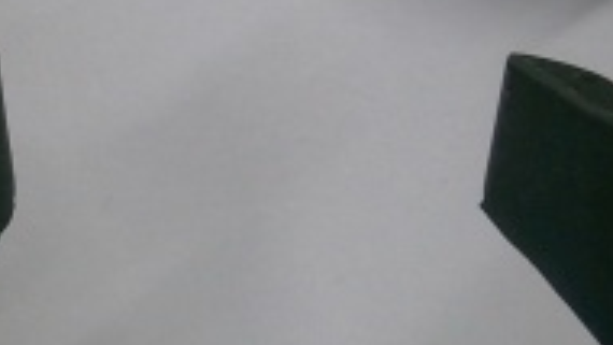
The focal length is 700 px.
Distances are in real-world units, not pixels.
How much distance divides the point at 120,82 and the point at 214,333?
0.250 ft

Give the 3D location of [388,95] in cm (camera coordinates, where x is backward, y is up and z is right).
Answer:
(-22.3, 2.4, 2.5)

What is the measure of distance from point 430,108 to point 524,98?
4.88 inches

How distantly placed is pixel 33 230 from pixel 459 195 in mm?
122

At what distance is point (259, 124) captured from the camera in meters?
0.21

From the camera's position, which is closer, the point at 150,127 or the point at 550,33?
the point at 150,127

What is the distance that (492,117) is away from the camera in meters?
0.23

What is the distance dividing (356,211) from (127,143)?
0.07 metres

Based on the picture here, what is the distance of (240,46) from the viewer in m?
0.21

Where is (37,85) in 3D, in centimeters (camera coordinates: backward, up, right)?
(-19.2, 2.5, -7.7)

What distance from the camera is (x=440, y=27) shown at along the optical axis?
23.9cm

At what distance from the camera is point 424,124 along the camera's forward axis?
222 millimetres

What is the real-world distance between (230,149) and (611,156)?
0.416 feet

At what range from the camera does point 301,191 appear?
20.3cm

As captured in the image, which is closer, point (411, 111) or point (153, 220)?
point (153, 220)

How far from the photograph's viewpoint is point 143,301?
0.587ft

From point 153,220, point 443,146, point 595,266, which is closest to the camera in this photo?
point 595,266

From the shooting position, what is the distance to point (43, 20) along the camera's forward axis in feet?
0.65

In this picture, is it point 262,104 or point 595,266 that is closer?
point 595,266

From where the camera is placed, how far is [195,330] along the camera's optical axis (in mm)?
180

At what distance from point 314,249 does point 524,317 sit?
0.200ft

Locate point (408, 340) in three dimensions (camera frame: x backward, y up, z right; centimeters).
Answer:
(-19.6, -4.4, 2.6)

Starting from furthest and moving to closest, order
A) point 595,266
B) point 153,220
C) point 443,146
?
point 443,146 → point 153,220 → point 595,266
